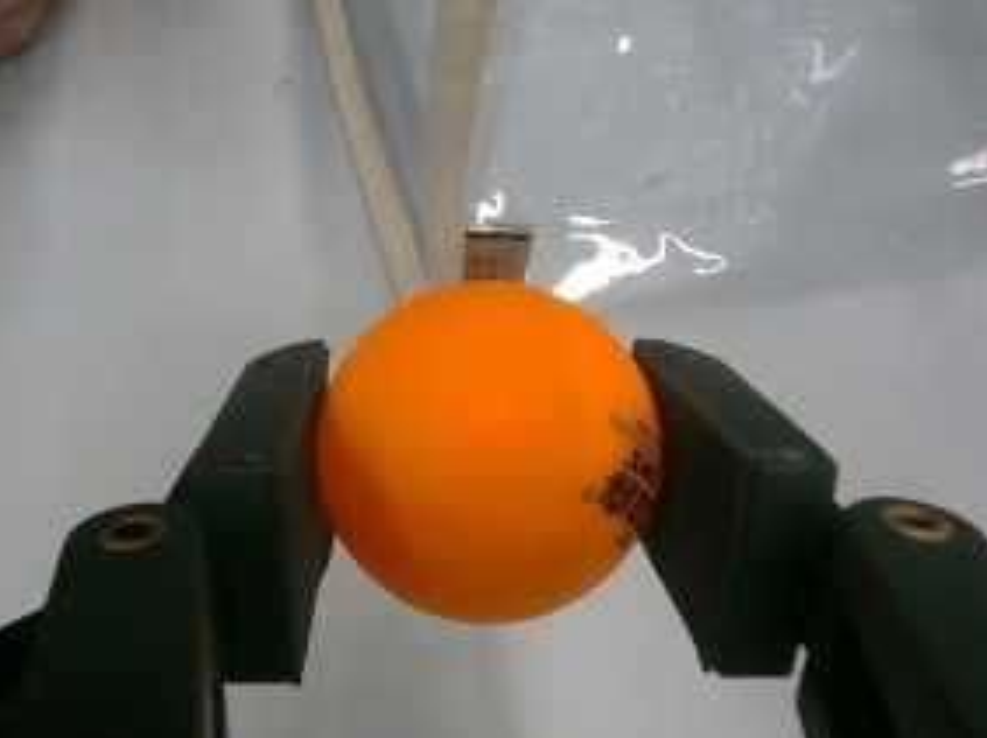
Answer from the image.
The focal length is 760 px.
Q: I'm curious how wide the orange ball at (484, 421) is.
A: 0.042 m wide.
